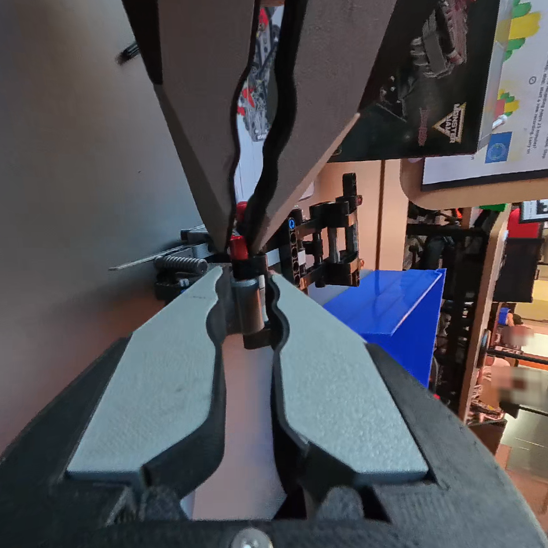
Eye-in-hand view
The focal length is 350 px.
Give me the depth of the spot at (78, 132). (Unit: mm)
172
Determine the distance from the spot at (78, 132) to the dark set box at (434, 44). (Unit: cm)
27.3
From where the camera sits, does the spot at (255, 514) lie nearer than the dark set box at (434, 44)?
no
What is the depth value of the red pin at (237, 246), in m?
0.144
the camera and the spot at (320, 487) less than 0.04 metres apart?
no
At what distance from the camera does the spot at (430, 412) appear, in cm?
7.6
